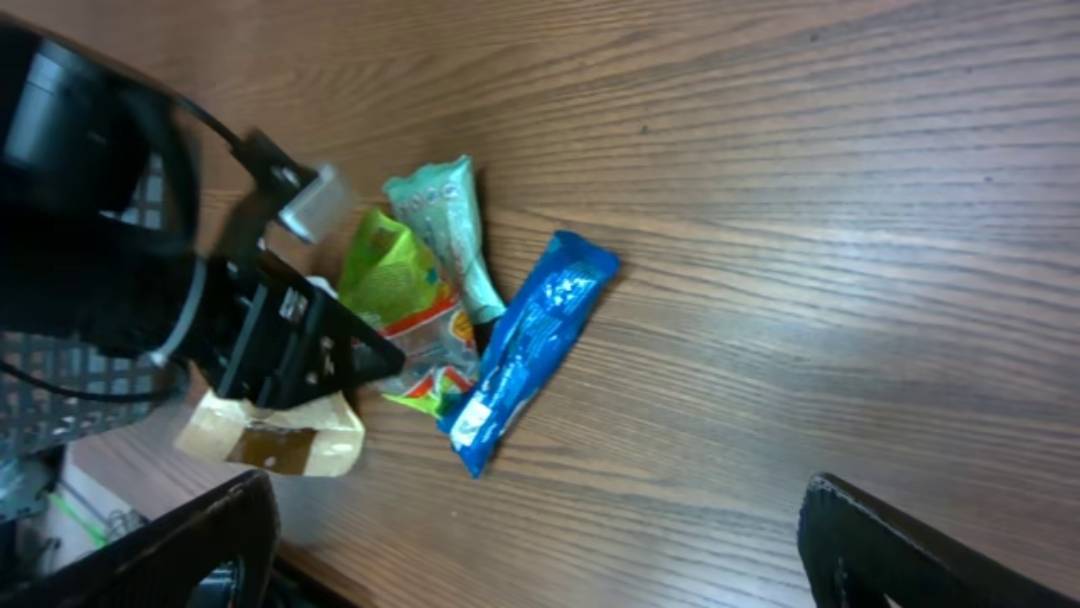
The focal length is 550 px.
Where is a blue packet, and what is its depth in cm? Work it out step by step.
Position in the image: (537, 328)
Edge pixels: (458, 451), (592, 245)
Apparent size = √((592 - 458)² + (451 - 245)²) = 246 px
Physical size ≈ 17.1 cm
Depth = focal length · physical size / apparent size = 550 · 17.1 / 246 = 38.2 cm
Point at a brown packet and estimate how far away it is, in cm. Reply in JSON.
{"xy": [301, 439], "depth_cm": 47.6}
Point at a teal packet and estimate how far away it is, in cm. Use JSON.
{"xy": [432, 195], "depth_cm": 40.1}
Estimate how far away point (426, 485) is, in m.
0.451
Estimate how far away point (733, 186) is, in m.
0.326
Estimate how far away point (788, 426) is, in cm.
30.9
